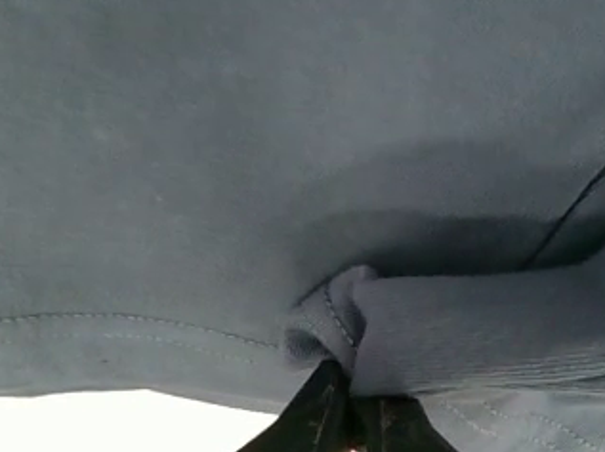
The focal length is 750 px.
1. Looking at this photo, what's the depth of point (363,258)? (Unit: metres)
0.135 m
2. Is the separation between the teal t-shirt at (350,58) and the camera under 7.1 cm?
no
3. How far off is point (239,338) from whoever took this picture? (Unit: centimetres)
15.4 cm
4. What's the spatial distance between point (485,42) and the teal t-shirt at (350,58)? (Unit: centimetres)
1.9 cm
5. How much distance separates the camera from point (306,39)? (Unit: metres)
0.104 m
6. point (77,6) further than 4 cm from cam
yes
